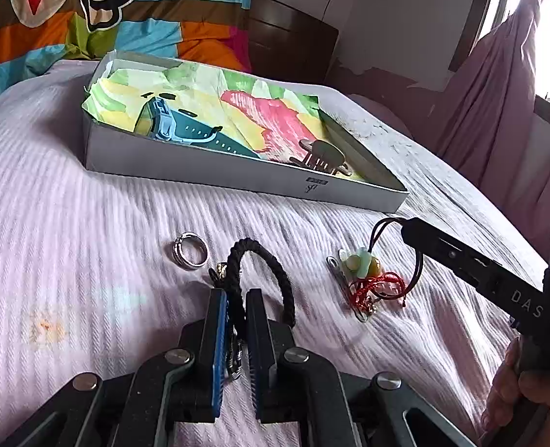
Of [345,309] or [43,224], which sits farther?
[345,309]

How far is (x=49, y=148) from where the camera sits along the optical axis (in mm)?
140

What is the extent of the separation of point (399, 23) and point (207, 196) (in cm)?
168.9

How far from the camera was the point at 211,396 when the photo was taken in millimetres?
64

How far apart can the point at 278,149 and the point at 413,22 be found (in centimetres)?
148.9

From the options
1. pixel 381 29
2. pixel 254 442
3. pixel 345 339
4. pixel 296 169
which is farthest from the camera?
pixel 381 29

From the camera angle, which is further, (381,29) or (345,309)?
(381,29)

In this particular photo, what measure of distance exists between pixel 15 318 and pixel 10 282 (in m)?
0.015

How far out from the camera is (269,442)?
9.2 centimetres

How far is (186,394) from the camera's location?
0.210 ft

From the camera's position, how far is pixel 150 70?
336 mm

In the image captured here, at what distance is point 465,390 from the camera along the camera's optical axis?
0.565 ft

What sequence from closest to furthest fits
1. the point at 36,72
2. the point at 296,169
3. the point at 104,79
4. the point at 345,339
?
the point at 345,339
the point at 296,169
the point at 104,79
the point at 36,72

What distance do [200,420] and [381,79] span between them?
1.688m

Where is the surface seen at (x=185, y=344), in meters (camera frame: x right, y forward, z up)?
(-0.027, 0.083, -0.037)

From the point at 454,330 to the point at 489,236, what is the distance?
241 mm

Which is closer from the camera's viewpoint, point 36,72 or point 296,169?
point 296,169

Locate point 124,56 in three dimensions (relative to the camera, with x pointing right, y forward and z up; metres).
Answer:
(-0.189, 0.311, 0.220)

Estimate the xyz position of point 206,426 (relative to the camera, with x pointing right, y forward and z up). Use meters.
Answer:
(-0.022, 0.088, -0.073)

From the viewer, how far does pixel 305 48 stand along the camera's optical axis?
158.7 centimetres

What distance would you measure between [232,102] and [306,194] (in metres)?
0.203

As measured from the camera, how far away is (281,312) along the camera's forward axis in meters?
0.154

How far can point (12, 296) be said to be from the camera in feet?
0.240
